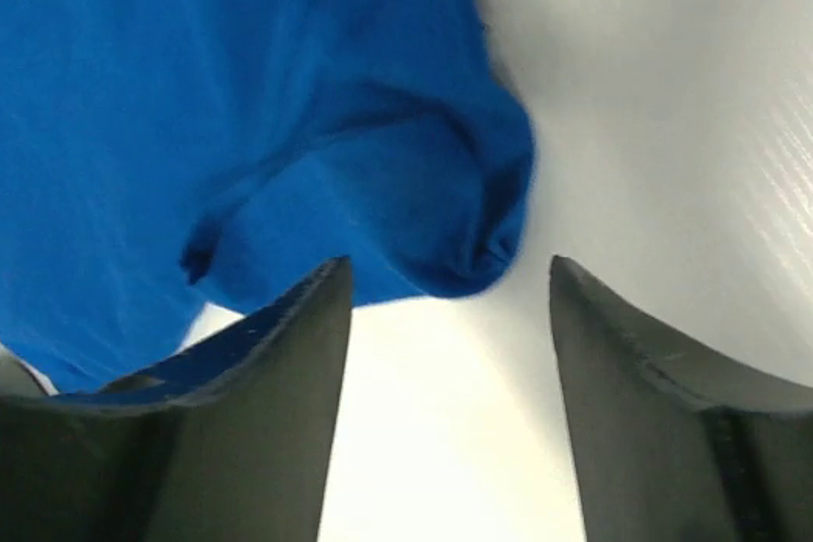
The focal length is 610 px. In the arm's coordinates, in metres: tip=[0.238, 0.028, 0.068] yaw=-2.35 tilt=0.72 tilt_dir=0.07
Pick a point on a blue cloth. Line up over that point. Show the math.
Blue cloth: pixel (222, 79)
Going straight down, the gripper lands at: (514, 201)
Gap right in the picture ≈ -0.094 m
Gap up in the picture ≈ 0.028 m
Picture right, in the arm's axes = (cos(yaw), sin(yaw)) = (cos(-2.35), sin(-2.35)) = (-0.703, -0.711)
Picture up, in the arm's axes = (-sin(yaw), cos(yaw)) = (0.711, -0.703)
Move = gap right * picture right + gap up * picture up = -0.094 * (-0.703, -0.711) + 0.028 * (0.711, -0.703) = (0.086, 0.047) m
Target = tip + move = (0.238, 0.028) + (0.086, 0.047) = (0.324, 0.075) m
Distance to move = sqrt(0.086^2 + 0.047^2) = 0.098 m
Lined up before the move (within 0.02 m)? 0.098 >= 0.02, so no
